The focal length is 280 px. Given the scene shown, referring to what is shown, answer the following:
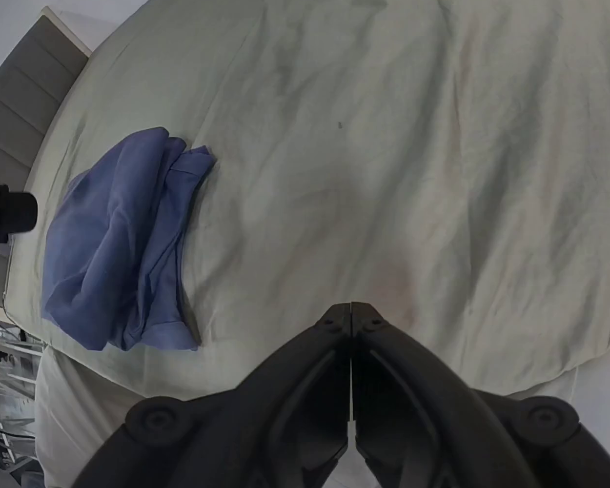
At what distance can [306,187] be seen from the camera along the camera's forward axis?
174 mm

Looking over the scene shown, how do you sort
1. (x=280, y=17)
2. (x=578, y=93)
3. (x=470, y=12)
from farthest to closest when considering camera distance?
(x=280, y=17) > (x=470, y=12) > (x=578, y=93)

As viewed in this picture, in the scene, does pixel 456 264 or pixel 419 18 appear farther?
pixel 419 18

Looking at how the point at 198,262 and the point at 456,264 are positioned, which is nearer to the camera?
the point at 456,264

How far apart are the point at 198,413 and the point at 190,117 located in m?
0.268

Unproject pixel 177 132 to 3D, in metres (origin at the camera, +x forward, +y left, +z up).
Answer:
(0.248, 0.133, 0.105)

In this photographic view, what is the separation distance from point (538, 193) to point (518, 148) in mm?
32

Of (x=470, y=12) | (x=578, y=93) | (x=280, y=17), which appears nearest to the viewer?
(x=578, y=93)

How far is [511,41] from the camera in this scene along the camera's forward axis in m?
0.134

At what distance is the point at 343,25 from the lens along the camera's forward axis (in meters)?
0.203

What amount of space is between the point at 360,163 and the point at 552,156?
0.402 feet

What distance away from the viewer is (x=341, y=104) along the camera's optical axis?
179mm

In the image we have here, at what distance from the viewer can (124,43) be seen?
532 millimetres

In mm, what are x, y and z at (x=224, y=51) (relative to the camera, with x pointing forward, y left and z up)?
(265, 105, 218)

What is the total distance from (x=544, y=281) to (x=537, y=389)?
6.0 cm

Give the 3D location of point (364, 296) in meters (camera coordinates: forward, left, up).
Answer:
(0.144, -0.031, -0.029)

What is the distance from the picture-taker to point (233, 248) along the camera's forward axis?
0.184 metres

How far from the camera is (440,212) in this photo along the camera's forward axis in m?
0.137

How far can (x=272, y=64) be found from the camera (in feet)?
0.726

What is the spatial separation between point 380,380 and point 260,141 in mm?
180

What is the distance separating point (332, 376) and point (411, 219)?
0.320ft

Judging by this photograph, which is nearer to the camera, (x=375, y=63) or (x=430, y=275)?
(x=430, y=275)

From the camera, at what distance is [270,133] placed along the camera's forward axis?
0.197 m
